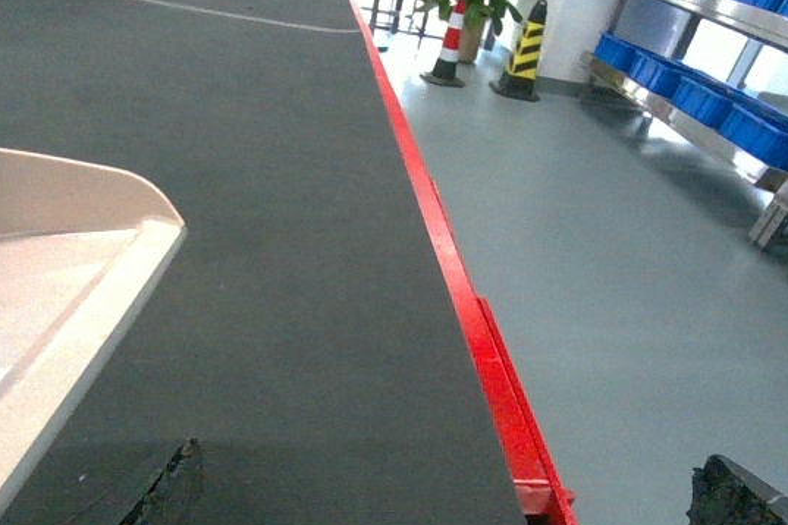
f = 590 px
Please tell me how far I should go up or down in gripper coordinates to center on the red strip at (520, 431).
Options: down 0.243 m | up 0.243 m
down 0.243 m
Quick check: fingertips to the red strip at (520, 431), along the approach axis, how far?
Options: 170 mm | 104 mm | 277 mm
277 mm
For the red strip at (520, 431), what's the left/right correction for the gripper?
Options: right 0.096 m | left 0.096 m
right 0.096 m
